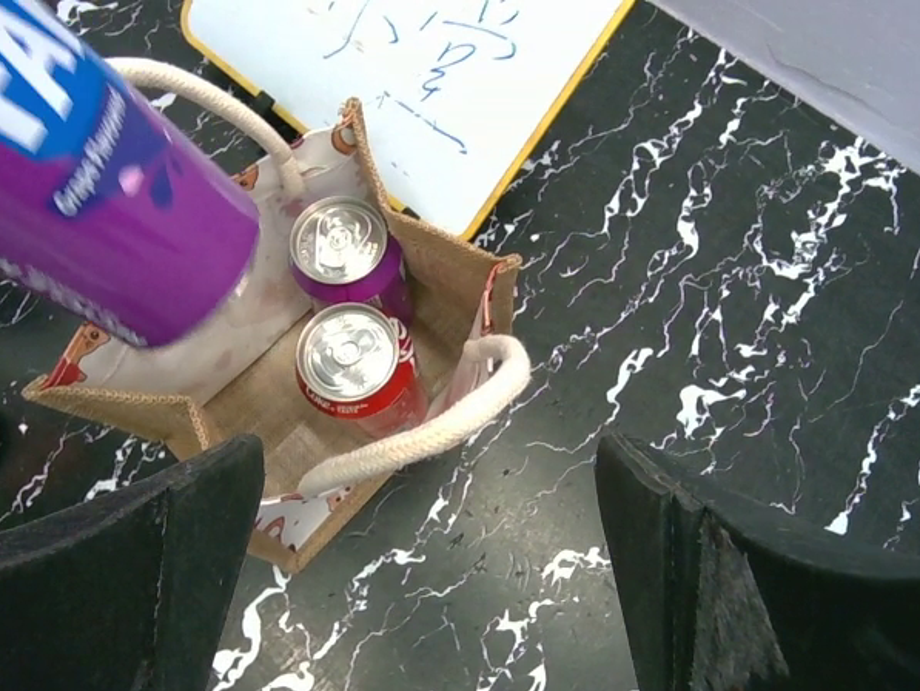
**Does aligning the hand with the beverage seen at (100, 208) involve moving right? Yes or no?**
No

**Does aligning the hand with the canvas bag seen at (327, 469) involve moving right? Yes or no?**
No

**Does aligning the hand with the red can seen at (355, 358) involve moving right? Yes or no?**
No

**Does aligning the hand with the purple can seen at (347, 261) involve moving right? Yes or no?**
No

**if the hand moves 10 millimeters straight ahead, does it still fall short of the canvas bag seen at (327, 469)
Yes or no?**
Yes

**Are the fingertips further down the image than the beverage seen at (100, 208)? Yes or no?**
Yes

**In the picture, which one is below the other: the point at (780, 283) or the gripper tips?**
The gripper tips

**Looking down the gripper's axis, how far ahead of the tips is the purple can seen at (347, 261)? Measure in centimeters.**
About 17.8 centimeters

